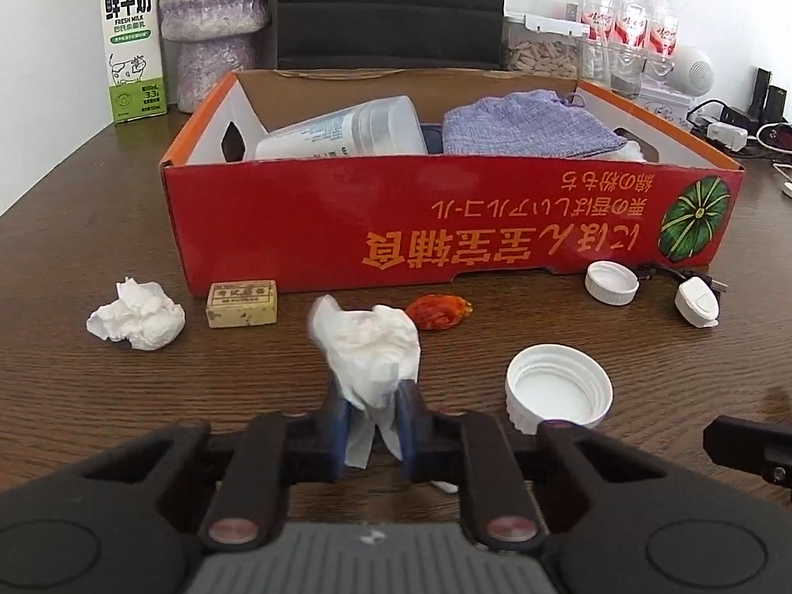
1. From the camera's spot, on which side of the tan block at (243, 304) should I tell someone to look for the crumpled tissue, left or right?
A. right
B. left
A.
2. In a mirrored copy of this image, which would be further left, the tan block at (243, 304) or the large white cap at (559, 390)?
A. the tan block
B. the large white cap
B.
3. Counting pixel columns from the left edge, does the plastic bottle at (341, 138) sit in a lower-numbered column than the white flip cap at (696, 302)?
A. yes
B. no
A.
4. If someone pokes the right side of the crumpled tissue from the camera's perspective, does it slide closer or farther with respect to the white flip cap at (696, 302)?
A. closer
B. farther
B.
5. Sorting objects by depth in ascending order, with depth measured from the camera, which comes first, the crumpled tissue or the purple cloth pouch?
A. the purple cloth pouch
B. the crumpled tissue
B.
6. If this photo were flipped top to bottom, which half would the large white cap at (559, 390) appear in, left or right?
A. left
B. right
B.
